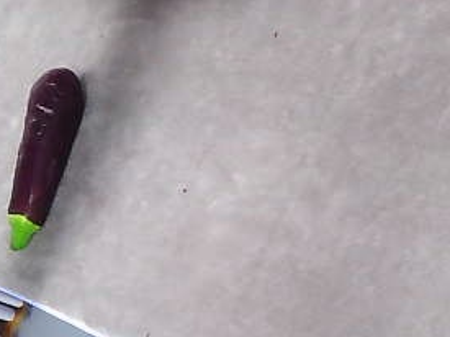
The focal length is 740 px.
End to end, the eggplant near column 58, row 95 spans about 6.3 inches.
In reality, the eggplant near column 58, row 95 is 1.6 inches wide.
